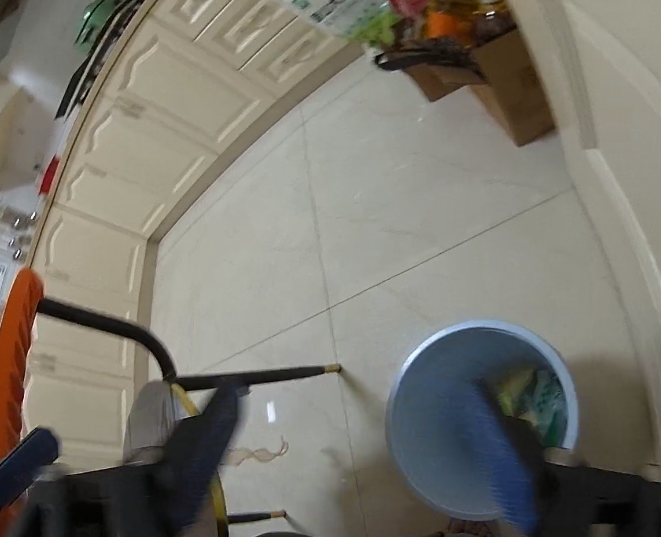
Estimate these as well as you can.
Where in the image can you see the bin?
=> (429, 421)
